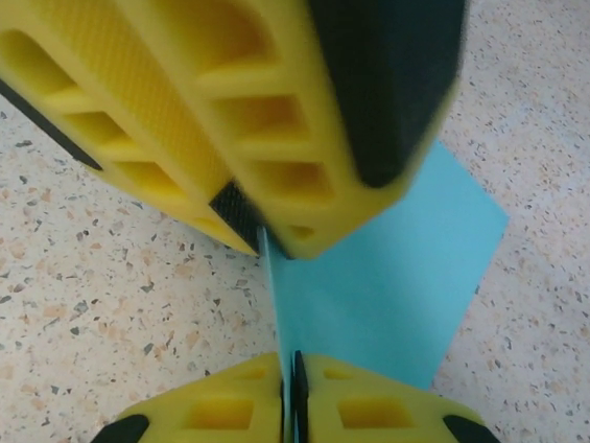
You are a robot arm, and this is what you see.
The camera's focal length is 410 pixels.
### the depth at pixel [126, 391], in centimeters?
Approx. 10.3 cm

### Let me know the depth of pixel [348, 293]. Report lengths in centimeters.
Approx. 13.8 cm

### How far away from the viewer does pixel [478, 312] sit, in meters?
Approx. 0.155 m

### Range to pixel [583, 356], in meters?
Approx. 0.164 m

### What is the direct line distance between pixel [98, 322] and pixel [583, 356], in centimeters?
Approx. 17.9 cm

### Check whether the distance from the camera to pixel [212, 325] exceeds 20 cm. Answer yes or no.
No

